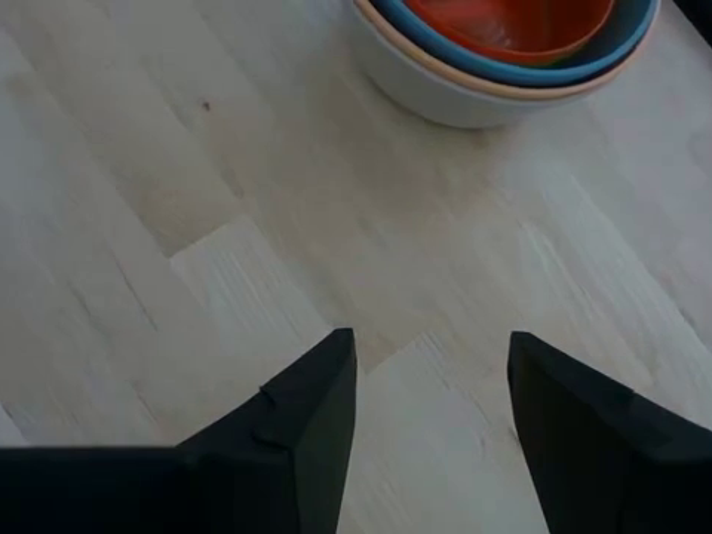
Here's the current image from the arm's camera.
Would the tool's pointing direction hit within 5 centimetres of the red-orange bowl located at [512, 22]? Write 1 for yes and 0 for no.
0
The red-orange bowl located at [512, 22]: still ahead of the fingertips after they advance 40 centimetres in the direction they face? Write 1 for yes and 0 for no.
0
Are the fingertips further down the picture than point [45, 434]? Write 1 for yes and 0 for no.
0
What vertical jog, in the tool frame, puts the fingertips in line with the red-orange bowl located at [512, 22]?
9.3 centimetres up
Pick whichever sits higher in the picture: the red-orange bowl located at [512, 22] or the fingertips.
the red-orange bowl located at [512, 22]
